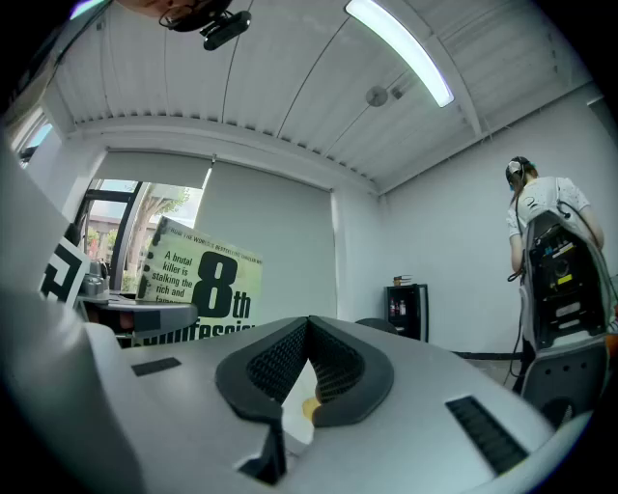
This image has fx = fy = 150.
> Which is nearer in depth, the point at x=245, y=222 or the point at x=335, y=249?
The point at x=245, y=222
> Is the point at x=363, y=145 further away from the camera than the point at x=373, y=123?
Yep
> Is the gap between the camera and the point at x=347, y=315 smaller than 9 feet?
Yep
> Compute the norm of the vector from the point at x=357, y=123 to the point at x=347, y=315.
Approx. 7.8 feet
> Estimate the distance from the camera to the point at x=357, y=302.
Approx. 5.8 feet
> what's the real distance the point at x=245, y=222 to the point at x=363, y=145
Approx. 6.1 feet
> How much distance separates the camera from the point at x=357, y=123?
Approx. 4.6 feet
